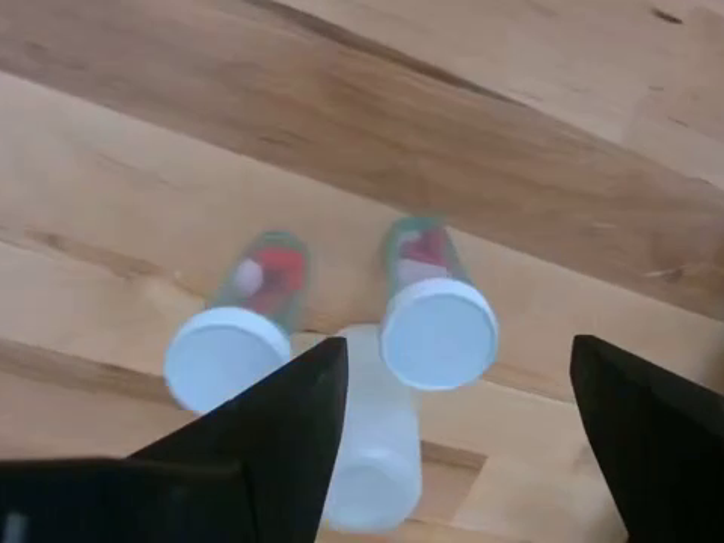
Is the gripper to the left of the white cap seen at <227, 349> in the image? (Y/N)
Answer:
N
